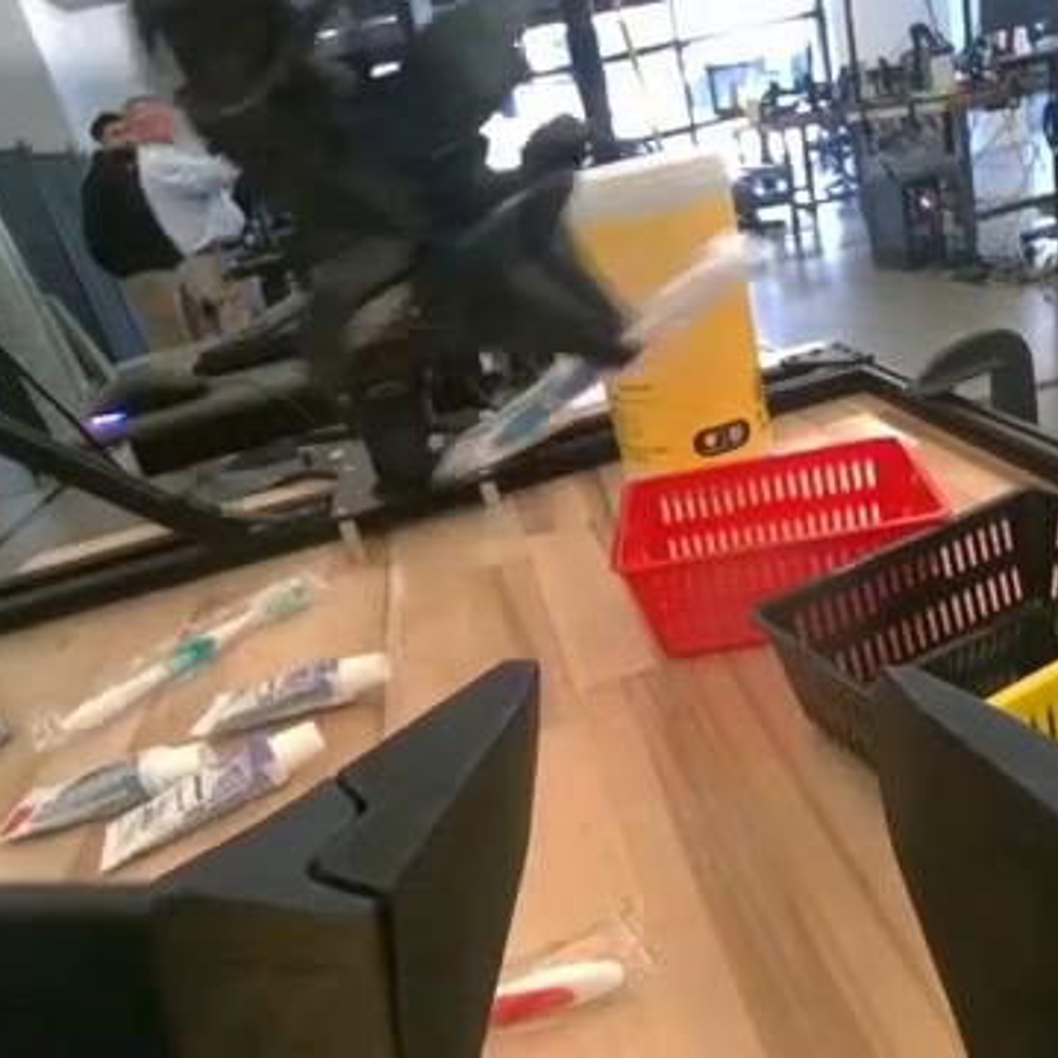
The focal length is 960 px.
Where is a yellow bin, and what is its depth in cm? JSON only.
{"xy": [653, 207], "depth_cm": 57.7}
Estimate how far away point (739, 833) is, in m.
0.341
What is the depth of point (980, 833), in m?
0.082
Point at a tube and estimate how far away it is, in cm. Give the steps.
Pixel: (321, 686)
Endpoints: (203, 715), (388, 669)
Apparent span = √((388 − 203)² + (715 − 669)²) = 191 px
Actual span ≈ 10.0 cm
Distance = focal length × actual span ÷ apparent span = 960 × 10.0 ÷ 191 = 50.3 cm
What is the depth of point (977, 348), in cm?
67.7
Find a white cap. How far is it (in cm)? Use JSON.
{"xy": [301, 739], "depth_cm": 43.3}
